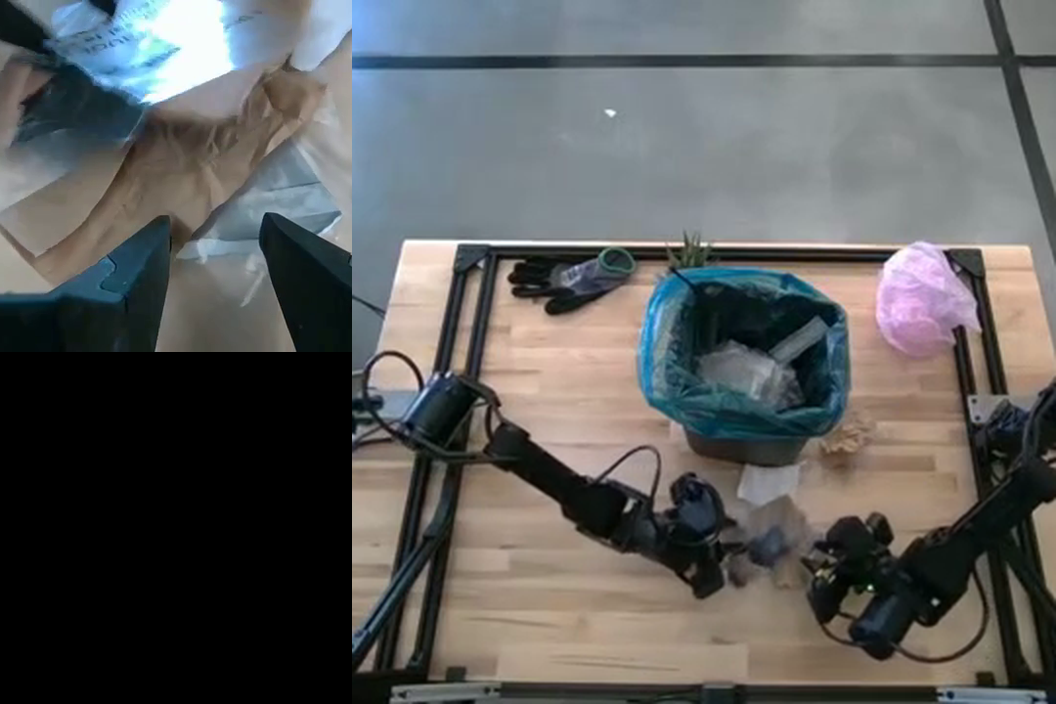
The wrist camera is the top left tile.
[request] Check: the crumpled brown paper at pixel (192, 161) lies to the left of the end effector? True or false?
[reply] True
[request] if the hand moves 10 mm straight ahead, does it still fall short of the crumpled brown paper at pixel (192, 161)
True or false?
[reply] True
